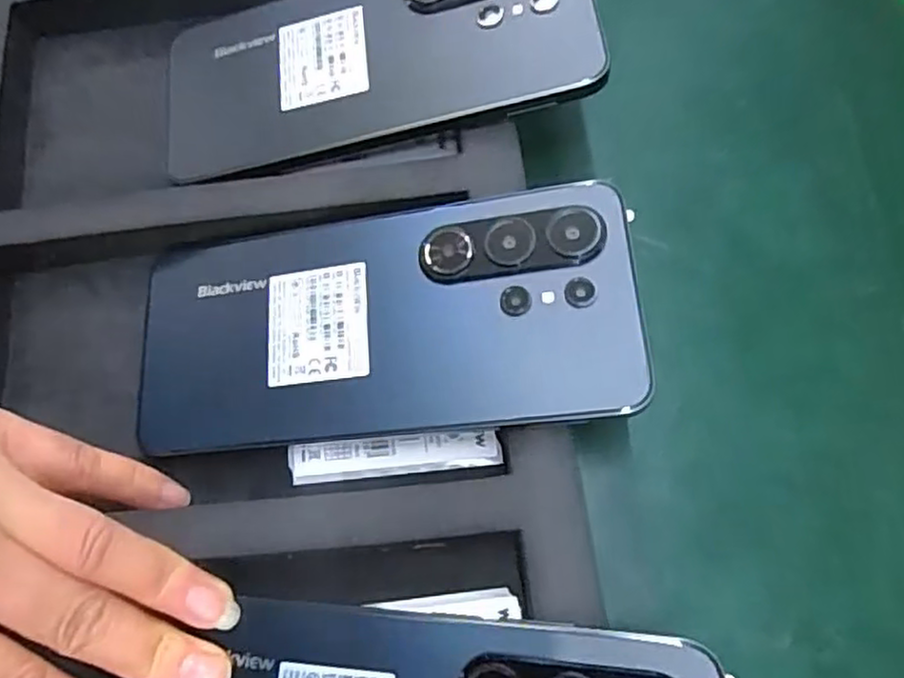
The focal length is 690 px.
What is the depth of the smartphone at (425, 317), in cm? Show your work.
Opposite edges: (141, 362), (639, 301)
Actual size parallel to the image plane ~ 16.6 cm
Size in pixels = sqrt((639 - 141)**2 + (362 - 301)**2) = 502 px
Depth = focal length * actual size / size in pixels = 690 * 16.6 / 502 = 22.8 cm
